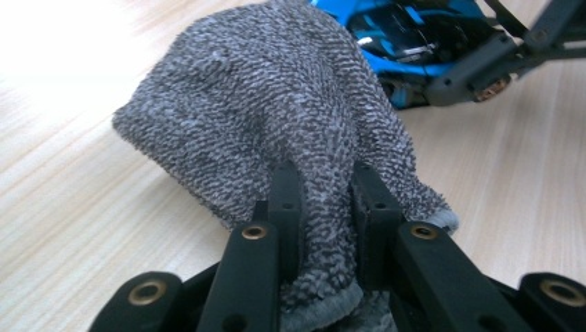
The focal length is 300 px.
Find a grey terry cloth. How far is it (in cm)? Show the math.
Pixel: (259, 96)
Endpoints: (218, 215), (376, 83)
Size in pixels = sqrt((376 - 218)^2 + (215 - 83)^2) = 206 px
Real size ≈ 7.1 cm
Distance = focal length * real size / size in pixels = 300 * 7.1 / 206 = 10.3 cm
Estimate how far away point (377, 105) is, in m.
0.10
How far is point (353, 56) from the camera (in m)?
0.11
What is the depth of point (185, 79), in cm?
11.1
